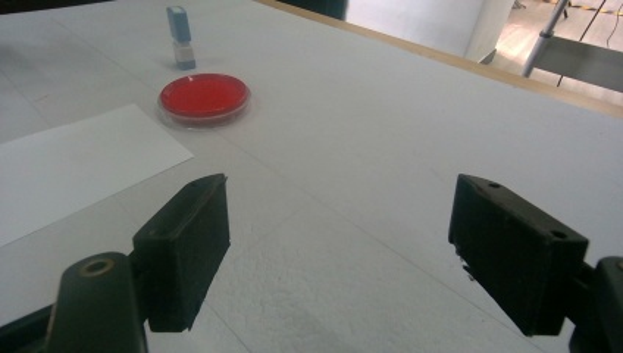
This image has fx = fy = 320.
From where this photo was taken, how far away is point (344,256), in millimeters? Approx. 182 mm
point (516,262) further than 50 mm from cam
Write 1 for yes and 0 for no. 1
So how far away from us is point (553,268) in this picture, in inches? Approx. 2.5 in
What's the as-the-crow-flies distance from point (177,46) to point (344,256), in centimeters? Approx. 29.1 cm
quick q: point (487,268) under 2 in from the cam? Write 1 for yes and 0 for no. 0
